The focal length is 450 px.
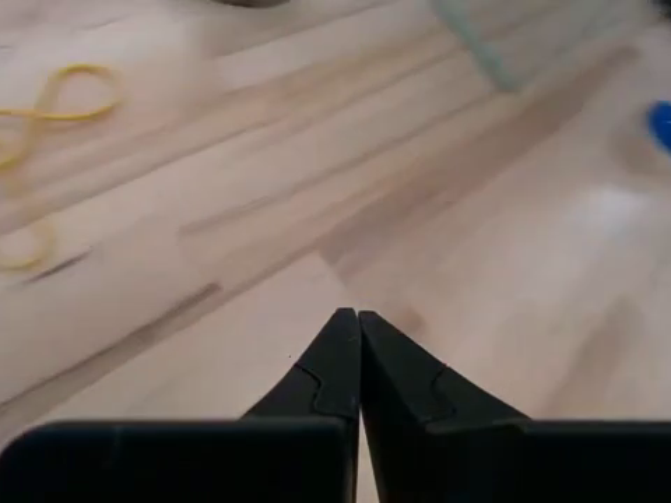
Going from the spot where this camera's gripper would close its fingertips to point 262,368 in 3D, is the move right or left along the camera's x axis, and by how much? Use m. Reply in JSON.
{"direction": "left", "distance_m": 0.037}

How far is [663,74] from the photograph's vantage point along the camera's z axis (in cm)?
44.3

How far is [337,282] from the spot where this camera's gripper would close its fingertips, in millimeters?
111

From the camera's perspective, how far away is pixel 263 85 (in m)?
0.251

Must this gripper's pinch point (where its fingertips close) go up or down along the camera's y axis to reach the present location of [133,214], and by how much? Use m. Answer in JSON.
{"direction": "up", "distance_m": 0.036}

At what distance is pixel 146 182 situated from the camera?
0.664 ft

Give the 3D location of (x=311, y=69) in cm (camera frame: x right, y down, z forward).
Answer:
(-1.5, -10.9, 27.0)

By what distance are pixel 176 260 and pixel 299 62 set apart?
0.146m

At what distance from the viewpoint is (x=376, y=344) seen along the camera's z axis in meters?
0.085

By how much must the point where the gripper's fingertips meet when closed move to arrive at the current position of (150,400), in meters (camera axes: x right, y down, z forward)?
(-0.076, 0.037, 0.060)

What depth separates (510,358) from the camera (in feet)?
0.797

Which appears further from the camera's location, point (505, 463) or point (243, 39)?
point (243, 39)

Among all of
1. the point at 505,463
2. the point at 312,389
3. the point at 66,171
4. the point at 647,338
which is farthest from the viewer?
the point at 647,338

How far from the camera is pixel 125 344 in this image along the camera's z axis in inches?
6.83

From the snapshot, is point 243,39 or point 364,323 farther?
point 243,39

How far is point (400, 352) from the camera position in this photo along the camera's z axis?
8.1 centimetres

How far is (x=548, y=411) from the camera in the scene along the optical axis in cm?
23.9

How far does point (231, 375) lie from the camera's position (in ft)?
0.606

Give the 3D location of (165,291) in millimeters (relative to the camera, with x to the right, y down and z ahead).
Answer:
(-71, 17, 187)

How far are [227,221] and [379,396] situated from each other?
14.9cm

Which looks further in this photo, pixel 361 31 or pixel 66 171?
pixel 361 31

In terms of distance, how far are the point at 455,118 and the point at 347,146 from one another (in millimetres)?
90

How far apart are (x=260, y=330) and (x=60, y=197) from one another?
0.101 metres

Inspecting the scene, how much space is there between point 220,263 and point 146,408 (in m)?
0.067

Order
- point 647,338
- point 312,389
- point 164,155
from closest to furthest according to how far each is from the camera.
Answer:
1. point 312,389
2. point 164,155
3. point 647,338

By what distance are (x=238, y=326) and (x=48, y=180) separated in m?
0.101

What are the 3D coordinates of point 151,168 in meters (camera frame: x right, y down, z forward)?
(-0.085, -0.038, 0.206)
